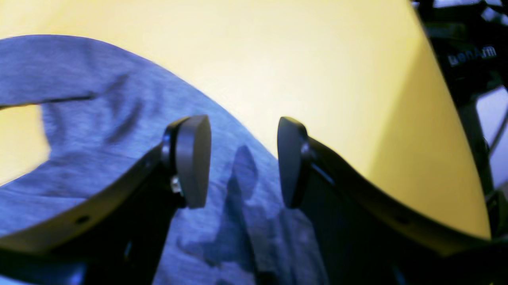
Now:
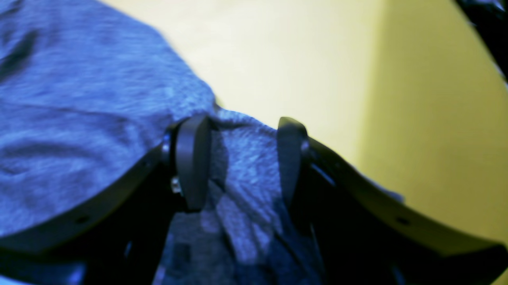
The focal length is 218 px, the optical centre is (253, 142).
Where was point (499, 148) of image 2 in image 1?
[460, 223]
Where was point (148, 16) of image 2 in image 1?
[229, 99]
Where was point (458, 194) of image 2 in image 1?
hidden
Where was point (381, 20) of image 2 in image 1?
[396, 122]
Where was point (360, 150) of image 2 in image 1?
hidden
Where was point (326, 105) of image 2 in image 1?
hidden
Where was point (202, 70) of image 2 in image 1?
[265, 145]
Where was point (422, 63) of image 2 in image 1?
[419, 157]
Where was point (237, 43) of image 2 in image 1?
hidden
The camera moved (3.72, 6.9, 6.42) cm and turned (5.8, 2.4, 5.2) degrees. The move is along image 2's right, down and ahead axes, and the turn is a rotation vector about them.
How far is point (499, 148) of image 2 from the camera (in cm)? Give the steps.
Match in image 1: (460, 223)
Lens distortion: too large to triangulate
Depth by eye ≈ 12.2 cm
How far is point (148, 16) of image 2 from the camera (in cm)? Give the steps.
Match in image 1: (229, 99)
Lens distortion: small
Corrected for the turn = (229, 99) rotated by (-5.8, -2.4, -5.2) degrees = (217, 124)
Shift in y = 124 - 16 = 108 px
Pixels from centre = 124 - 142 = -18 px
Depth = (focal length * move down - pixels from centre * move ahead) / shift = (218 * 6.9 - (-18) * 6.42) / 108 = (1504.2 - (-115.56)) / 108 = 1619.76 / 108 = 15.0 cm
